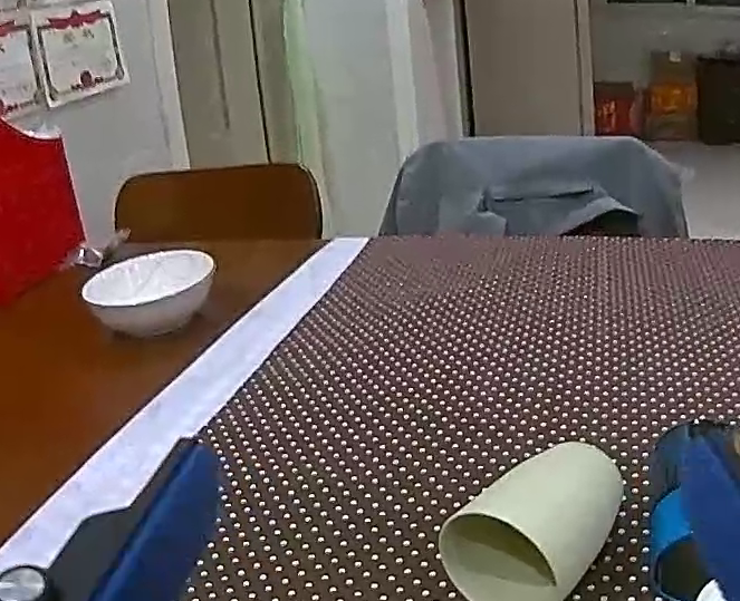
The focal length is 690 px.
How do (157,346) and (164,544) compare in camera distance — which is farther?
(157,346)

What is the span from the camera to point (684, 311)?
0.675m

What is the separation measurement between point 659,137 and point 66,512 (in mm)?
4856

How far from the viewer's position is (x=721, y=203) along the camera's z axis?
3168 mm

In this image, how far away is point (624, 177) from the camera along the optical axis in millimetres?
1087

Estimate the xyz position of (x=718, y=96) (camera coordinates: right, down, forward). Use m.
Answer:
(2.422, -1.425, 4.223)

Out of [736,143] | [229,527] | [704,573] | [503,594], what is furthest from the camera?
[736,143]

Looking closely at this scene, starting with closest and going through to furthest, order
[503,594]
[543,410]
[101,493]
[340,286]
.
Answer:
[503,594]
[101,493]
[543,410]
[340,286]

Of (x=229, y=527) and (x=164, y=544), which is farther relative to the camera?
(x=229, y=527)

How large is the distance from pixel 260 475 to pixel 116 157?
1.222 m

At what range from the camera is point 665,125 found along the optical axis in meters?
4.524

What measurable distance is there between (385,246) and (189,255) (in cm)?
27.6

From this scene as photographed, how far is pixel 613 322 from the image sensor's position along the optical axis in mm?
674

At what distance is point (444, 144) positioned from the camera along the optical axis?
3.925ft

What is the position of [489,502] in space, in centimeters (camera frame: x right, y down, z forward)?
(6.2, 10.9, 35.4)

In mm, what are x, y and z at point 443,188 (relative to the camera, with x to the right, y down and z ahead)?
(128, -195, 1188)

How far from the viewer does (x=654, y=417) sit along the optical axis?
1.701ft

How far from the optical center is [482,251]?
90.2 centimetres

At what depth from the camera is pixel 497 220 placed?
1.134m

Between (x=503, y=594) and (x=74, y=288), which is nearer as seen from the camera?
(x=503, y=594)

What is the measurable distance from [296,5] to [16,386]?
2.039m

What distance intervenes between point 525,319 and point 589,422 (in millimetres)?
198

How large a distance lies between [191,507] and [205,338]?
67.1 centimetres
